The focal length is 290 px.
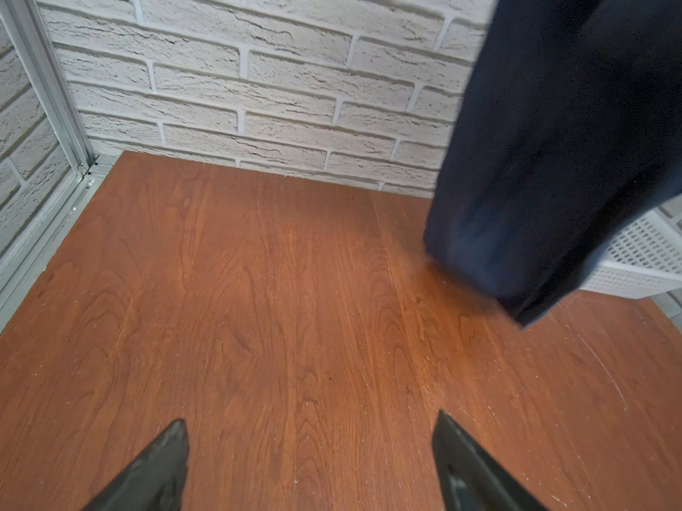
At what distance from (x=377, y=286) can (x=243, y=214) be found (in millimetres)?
265

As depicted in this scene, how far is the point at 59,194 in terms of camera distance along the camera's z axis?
465mm

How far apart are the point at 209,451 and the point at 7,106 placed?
1.713 feet

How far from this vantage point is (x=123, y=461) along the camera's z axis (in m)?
0.257

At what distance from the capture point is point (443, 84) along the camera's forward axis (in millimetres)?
532

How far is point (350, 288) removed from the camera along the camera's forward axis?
47.0cm

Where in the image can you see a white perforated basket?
[654, 261]

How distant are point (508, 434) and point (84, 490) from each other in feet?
1.591

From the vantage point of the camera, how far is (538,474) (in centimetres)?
37.3

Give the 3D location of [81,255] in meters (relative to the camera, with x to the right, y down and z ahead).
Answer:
(-0.374, -0.001, 0.375)

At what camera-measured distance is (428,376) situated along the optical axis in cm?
41.3

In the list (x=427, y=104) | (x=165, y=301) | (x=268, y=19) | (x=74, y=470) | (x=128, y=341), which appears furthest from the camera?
(x=427, y=104)

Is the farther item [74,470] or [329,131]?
[329,131]

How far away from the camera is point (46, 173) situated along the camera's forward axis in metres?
0.445

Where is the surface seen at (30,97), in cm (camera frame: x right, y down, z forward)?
(-48.1, -22.9, 40.2)

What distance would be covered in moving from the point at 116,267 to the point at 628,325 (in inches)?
35.68

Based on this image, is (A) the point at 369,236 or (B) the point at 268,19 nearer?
(B) the point at 268,19

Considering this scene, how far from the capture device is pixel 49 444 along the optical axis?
24.7 cm
